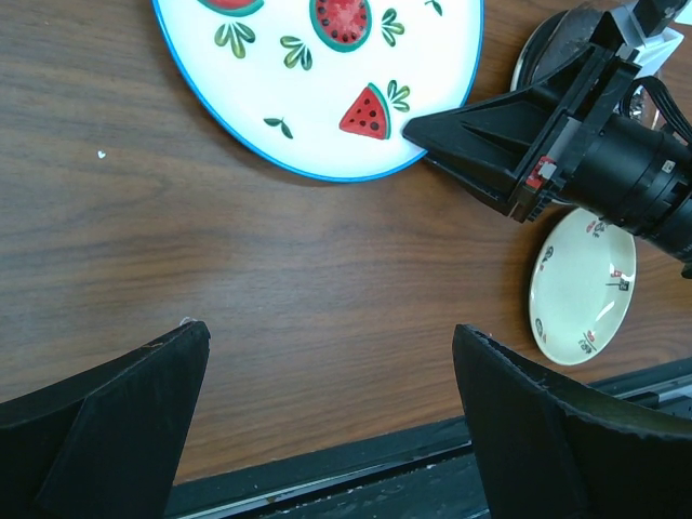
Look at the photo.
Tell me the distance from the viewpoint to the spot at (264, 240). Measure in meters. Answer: approximately 0.258 meters
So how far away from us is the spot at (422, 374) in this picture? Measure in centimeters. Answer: approximately 33.4 centimeters
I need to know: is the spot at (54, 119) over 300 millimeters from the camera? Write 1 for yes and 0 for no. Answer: 0
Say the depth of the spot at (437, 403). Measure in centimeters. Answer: approximately 34.7 centimeters
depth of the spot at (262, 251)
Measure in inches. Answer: approximately 10.2 inches
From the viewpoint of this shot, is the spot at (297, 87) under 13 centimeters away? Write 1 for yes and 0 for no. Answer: 0
